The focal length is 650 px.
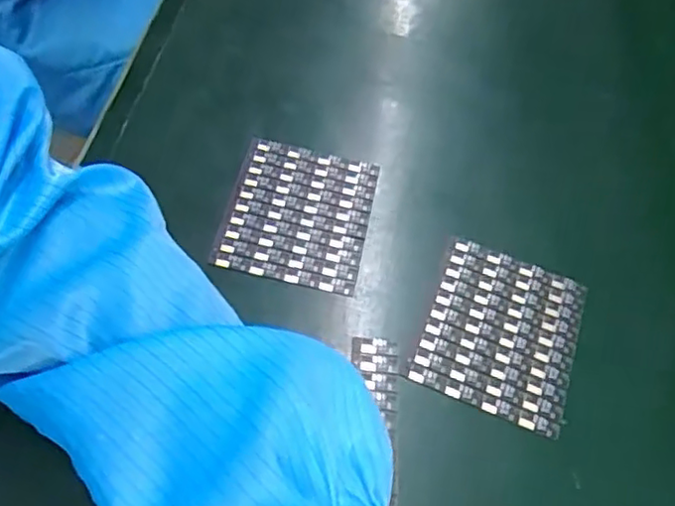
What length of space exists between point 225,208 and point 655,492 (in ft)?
0.887

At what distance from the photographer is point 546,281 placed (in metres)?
0.380

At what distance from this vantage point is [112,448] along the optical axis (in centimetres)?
23.9

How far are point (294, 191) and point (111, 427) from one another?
7.67 inches

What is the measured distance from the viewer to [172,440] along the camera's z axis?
0.234 metres

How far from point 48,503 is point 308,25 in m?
0.369

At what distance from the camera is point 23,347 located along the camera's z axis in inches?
10.41

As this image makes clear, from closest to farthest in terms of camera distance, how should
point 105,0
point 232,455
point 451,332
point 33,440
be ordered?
1. point 232,455
2. point 33,440
3. point 451,332
4. point 105,0

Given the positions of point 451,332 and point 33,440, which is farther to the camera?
point 451,332

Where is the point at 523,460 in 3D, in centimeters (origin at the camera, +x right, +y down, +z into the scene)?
(9.1, 10.2, 32.2)

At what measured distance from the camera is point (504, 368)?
1.145 feet

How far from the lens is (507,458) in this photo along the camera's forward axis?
0.322m

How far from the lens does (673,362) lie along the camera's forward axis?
15.09 inches

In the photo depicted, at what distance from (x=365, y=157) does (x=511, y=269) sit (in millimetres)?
113

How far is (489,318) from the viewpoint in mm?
363

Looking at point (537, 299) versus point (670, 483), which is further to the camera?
point (537, 299)

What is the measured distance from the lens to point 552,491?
1.026ft

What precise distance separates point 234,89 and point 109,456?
0.275 meters

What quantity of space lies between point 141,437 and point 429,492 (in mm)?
144

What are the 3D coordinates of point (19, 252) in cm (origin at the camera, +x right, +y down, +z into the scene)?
(-13.4, 0.0, 27.1)

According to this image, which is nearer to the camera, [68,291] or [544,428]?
[68,291]

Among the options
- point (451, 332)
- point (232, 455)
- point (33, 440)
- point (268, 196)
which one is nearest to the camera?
point (232, 455)

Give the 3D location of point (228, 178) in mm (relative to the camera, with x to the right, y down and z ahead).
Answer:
(-67, -46, 400)
